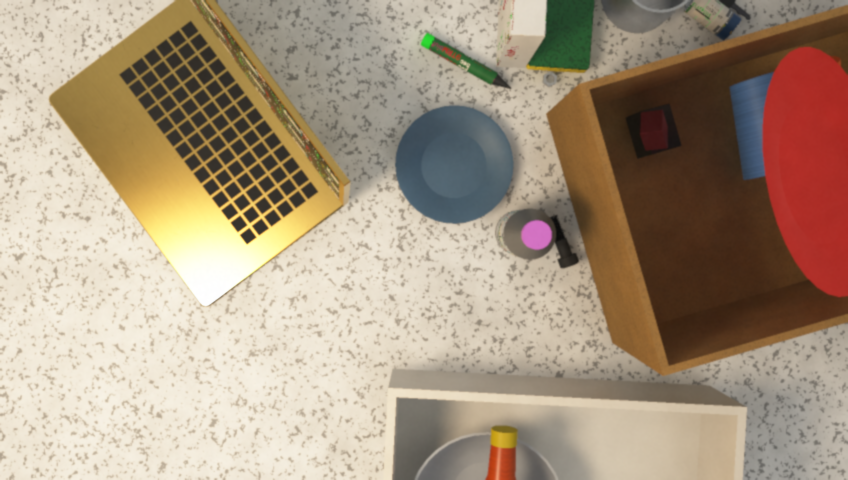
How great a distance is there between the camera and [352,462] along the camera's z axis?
1.027 meters

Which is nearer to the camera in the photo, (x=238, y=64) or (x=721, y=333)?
(x=721, y=333)

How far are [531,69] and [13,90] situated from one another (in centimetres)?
64.9

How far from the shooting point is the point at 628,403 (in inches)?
35.61

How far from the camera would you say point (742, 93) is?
951 millimetres

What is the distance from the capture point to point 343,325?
102.4cm

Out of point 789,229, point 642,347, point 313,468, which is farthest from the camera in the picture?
point 313,468

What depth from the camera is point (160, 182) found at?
1008 millimetres

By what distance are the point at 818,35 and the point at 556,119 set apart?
318mm

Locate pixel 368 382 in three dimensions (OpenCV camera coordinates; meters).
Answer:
(-0.070, 0.180, 1.025)

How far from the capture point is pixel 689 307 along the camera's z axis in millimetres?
1019

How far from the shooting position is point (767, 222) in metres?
1.017

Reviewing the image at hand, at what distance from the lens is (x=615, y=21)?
100.2 cm

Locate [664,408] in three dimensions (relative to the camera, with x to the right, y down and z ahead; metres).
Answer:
(0.268, 0.188, 0.904)

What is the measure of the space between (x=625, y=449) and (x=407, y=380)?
0.980 feet

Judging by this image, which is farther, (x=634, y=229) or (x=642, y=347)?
(x=634, y=229)

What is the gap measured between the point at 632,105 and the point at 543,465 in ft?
1.493
